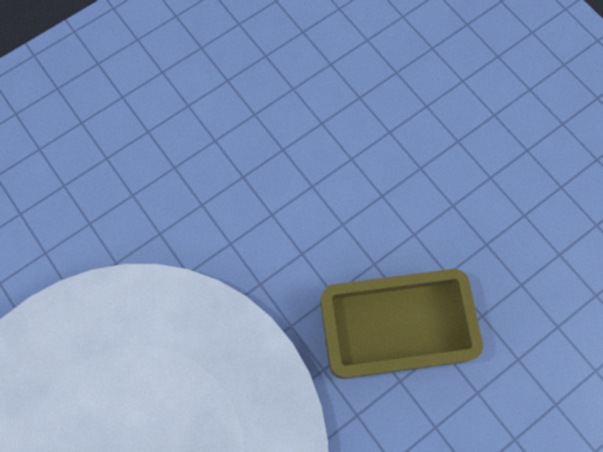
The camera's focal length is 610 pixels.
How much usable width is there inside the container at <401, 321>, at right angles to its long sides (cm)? ~4.5 centimetres
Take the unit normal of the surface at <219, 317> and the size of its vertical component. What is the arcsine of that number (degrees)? ~80 deg
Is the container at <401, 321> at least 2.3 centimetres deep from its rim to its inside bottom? no
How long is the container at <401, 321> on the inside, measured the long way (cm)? ~8.2 centimetres
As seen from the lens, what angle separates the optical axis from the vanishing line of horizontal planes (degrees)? ~73 deg
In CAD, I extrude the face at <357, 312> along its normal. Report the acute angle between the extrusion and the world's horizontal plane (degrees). ~90 deg
